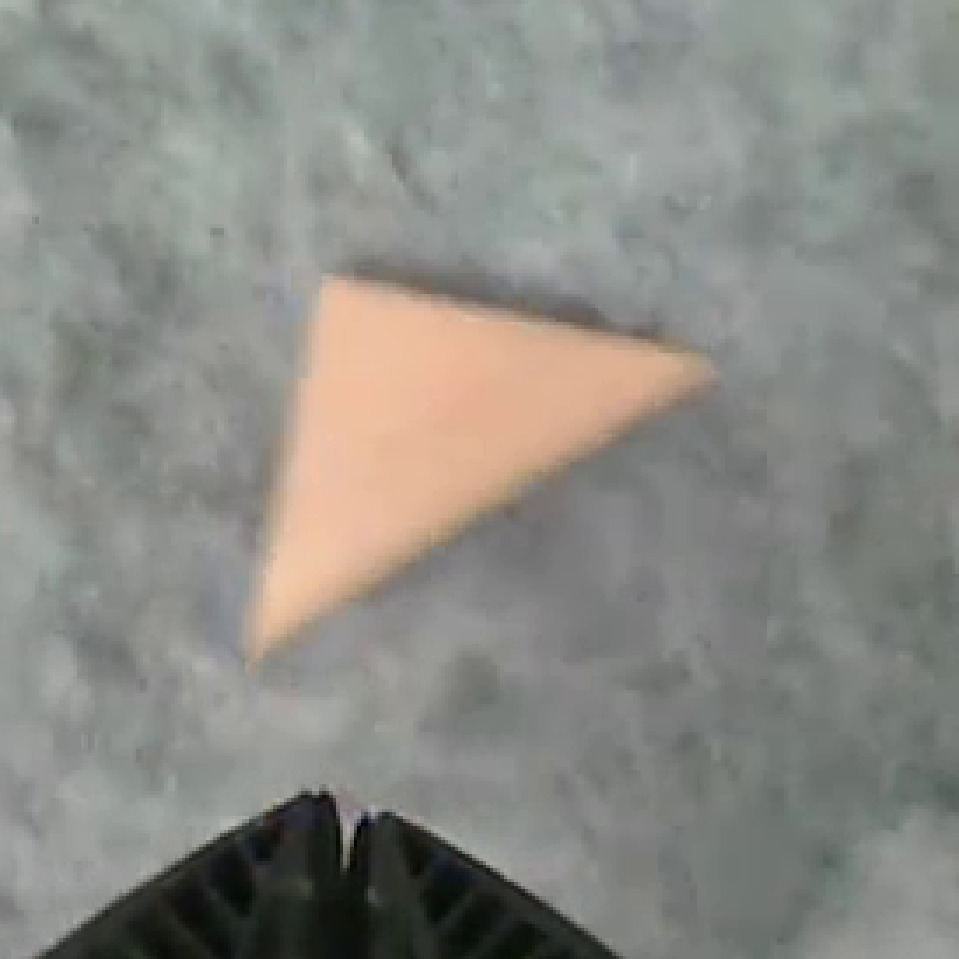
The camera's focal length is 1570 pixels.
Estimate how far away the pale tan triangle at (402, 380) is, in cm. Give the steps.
True span ≈ 2.5 cm
Endpoints: (338, 275), (482, 511)
Span in pixels = √((482 - 338)² + (511 - 275)²) = 276 px
Depth = focal length × true span / span in pixels = 1570 × 2.5 / 276 = 14.2 cm
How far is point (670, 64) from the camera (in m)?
0.142
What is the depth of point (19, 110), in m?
0.141
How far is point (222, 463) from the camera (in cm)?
14.6
